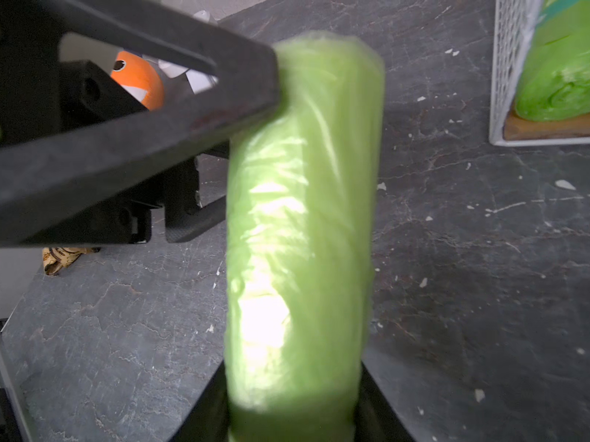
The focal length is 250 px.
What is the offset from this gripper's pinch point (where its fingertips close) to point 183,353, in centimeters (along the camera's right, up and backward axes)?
(-10.9, -7.0, -14.7)

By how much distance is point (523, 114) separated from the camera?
0.160 meters

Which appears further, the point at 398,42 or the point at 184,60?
the point at 398,42

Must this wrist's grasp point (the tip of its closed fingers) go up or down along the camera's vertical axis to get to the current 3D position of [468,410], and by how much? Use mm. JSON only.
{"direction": "down", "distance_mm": 47}

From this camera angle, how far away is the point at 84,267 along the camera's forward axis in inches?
15.86

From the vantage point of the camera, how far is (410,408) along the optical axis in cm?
14.8

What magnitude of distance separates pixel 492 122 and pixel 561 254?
0.312ft

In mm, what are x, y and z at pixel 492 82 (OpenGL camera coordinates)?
(159, 104, -199)

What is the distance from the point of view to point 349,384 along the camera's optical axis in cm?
6.2

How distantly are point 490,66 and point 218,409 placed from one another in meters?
0.285

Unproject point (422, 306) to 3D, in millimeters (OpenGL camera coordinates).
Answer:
(85, -53, -165)

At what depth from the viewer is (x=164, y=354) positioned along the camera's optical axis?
253 millimetres

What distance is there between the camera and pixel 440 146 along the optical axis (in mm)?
201

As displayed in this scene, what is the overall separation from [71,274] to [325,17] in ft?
1.804

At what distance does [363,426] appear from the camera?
0.059 metres

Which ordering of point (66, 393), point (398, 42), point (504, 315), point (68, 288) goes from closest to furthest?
point (504, 315) → point (398, 42) → point (66, 393) → point (68, 288)

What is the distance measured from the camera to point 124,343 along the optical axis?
11.32 inches

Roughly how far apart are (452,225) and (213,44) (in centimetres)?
17.9

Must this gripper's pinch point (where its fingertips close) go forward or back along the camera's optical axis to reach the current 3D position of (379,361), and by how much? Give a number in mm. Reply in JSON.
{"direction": "forward", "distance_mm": 69}

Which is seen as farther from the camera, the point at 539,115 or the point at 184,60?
the point at 539,115

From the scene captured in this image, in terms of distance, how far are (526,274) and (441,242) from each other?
47mm

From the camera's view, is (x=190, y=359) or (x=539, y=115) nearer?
(x=539, y=115)

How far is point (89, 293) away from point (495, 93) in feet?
1.731

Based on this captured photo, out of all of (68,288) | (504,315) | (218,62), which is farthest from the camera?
(68,288)

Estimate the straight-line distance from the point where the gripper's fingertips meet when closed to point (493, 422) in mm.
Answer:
120

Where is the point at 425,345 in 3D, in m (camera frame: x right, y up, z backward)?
(0.083, -0.074, -0.156)

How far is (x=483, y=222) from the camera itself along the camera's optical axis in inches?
6.55
